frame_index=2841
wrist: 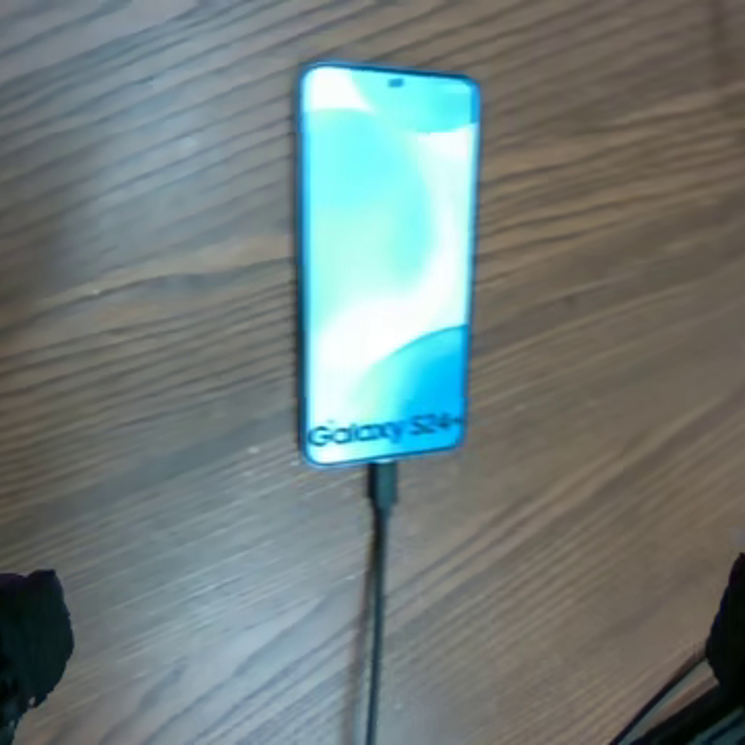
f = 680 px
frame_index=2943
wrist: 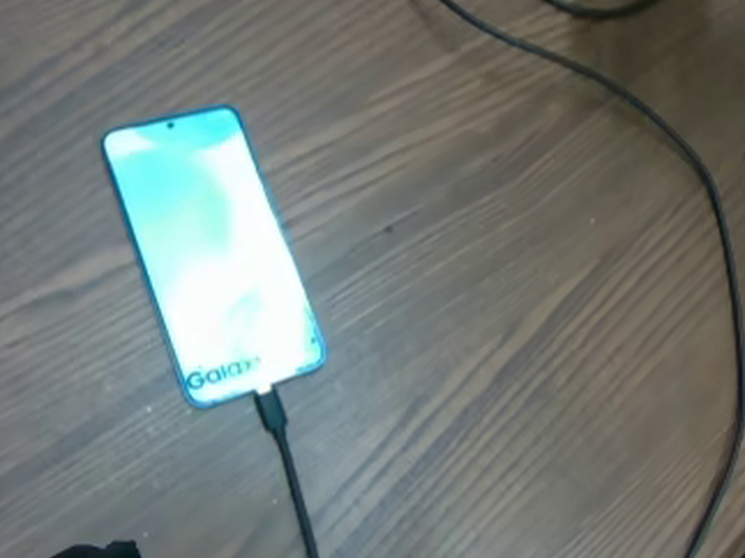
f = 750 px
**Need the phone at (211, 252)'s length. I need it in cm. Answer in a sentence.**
I'd put the phone at (211, 252) at 16.0 centimetres.

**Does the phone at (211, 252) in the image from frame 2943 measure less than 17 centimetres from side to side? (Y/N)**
Y

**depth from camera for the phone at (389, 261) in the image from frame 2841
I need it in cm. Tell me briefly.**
27.2 centimetres from the camera.

